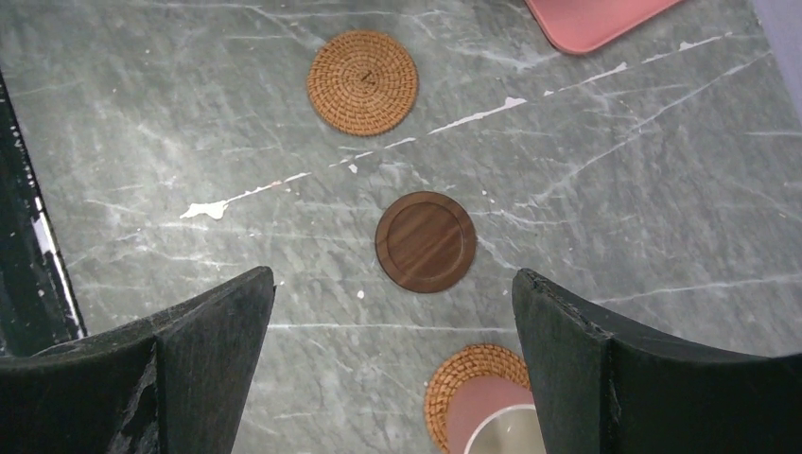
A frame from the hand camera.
The left/right gap between the gripper fingers and the woven coaster at (363, 73) measures 4 centimeters to the left.
From the fingertips, the distance to the dark brown coaster at (425, 231) comes to 22 centimeters.
Measured against the claw, the pink cup at (491, 416) lies right.
Along the gripper's pointing direction, the woven coaster at (363, 73) lies ahead of the fingertips by 26 centimeters.
